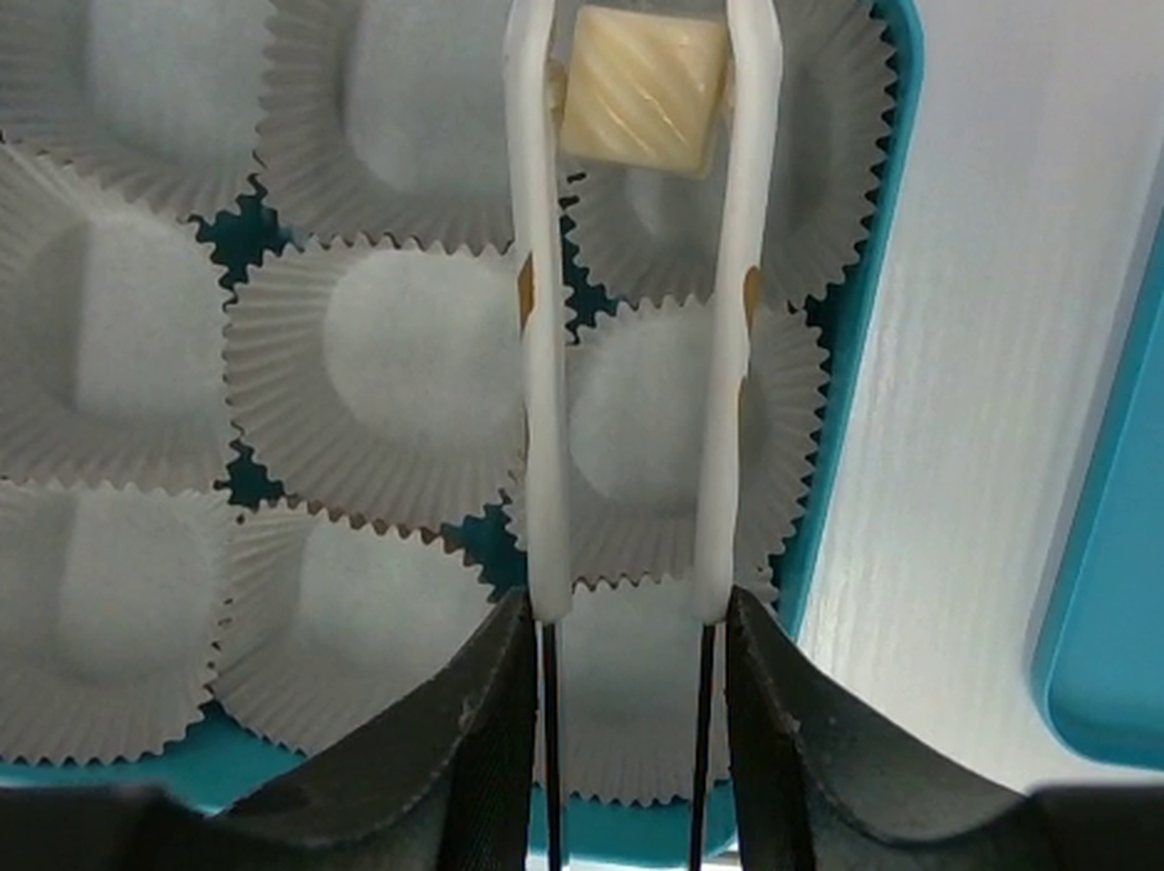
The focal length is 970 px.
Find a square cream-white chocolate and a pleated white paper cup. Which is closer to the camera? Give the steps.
Square cream-white chocolate: at (645, 80), depth ≈ 13.7 cm
Pleated white paper cup: at (63, 612), depth ≈ 23.4 cm
Compare the depths: 13.7 < 23.4
Closer: square cream-white chocolate
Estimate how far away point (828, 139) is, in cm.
19.9
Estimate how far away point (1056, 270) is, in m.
0.227
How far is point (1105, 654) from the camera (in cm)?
25.5
